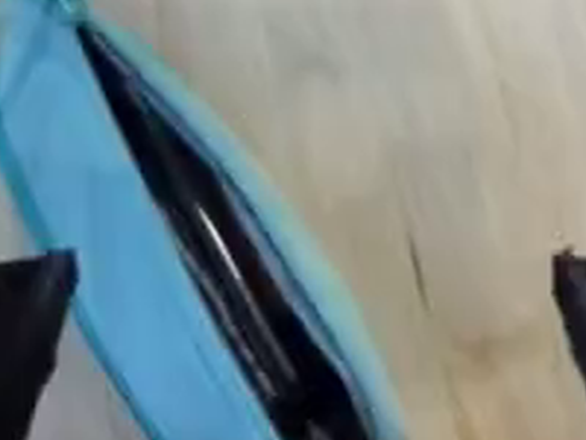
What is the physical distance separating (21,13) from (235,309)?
0.138 metres

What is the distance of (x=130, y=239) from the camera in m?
0.370

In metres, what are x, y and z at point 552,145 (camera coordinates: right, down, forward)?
(0.118, -0.034, 0.486)

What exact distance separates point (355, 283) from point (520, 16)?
0.155 meters

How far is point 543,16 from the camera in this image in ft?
1.658

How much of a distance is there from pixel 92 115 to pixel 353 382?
127 mm

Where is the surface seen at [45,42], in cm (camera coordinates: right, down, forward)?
(-8.7, -6.2, 37.4)

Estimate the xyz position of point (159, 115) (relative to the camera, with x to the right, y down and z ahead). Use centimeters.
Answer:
(-4.6, -3.6, 36.7)

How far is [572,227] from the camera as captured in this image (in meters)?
0.476

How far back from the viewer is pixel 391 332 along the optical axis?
451mm

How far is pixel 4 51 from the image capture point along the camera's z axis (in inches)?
16.69

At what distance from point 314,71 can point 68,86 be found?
14.2 cm

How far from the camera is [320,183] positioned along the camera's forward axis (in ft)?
1.532

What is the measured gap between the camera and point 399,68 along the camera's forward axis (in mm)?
487

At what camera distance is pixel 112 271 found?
0.380 metres

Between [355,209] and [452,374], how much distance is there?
0.081 meters

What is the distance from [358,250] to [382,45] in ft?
0.325

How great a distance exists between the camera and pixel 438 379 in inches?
17.65
